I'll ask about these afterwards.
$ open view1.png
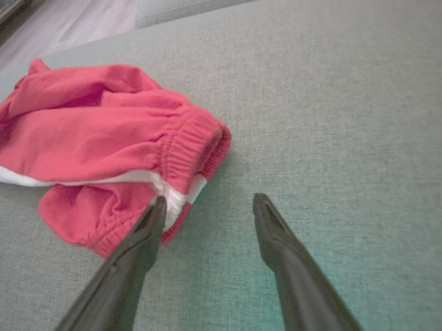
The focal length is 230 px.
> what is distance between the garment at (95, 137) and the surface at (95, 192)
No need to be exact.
0.04 metres
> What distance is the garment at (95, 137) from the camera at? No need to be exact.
0.14 metres
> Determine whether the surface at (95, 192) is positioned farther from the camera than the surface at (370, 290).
yes
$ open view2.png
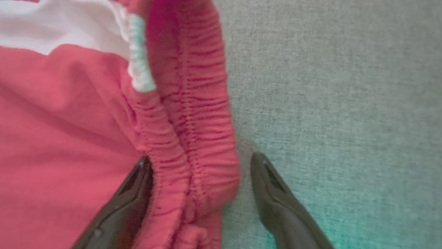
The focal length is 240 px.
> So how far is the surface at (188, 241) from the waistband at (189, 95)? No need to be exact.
0.05 metres
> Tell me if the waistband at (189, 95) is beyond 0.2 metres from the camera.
no
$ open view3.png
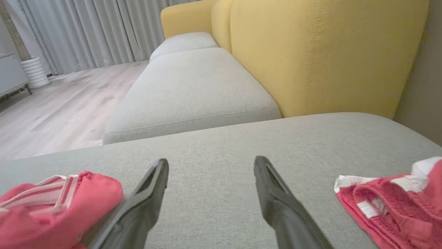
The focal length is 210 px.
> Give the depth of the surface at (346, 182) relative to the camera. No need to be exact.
0.26 metres
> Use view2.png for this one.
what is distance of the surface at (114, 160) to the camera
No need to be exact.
0.10 metres
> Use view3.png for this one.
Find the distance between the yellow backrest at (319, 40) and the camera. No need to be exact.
0.54 metres
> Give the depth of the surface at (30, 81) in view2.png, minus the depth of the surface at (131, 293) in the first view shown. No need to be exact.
0.03 metres
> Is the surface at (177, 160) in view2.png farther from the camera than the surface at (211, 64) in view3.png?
no
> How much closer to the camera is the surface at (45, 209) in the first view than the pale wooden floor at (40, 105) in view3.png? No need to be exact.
1.97 metres
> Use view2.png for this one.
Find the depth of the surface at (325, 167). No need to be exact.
0.10 metres
